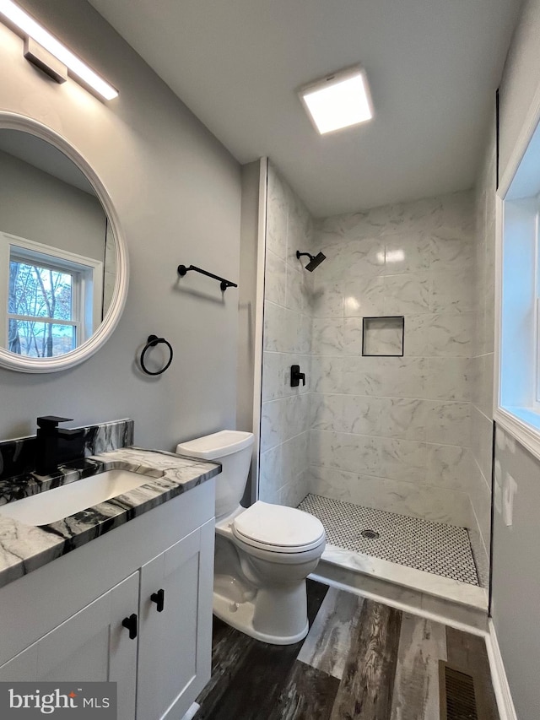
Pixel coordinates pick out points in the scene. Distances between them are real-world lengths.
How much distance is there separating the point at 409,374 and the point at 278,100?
191cm

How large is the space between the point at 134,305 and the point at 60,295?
0.28m

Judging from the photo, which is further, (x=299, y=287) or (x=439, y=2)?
(x=299, y=287)

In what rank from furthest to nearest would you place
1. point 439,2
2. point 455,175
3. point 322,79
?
point 455,175 > point 322,79 > point 439,2

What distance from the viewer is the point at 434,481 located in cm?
233

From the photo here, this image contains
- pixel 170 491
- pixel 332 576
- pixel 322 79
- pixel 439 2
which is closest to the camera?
pixel 170 491

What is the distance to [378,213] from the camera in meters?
2.54

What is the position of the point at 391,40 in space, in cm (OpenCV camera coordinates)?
(48, -125, 126)

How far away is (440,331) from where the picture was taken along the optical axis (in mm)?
2332

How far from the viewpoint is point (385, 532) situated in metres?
2.18

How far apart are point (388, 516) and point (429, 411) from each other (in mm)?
848

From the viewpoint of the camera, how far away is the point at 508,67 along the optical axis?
1.30 metres

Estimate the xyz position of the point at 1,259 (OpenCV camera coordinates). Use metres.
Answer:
(-0.79, -0.30, 0.95)

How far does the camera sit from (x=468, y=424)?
88.0 inches

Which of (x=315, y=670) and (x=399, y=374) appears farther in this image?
(x=399, y=374)

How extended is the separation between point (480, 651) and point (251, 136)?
8.94 ft

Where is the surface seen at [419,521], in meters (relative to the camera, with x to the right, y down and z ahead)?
(1.10, 1.18, 2.36)

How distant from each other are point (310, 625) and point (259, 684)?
365mm

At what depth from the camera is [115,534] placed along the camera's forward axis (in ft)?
2.49

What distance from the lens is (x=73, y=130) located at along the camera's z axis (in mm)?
1114

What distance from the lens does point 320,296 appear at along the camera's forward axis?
273cm

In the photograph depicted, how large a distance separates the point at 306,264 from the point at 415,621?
2.31m

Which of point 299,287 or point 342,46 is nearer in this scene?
point 342,46
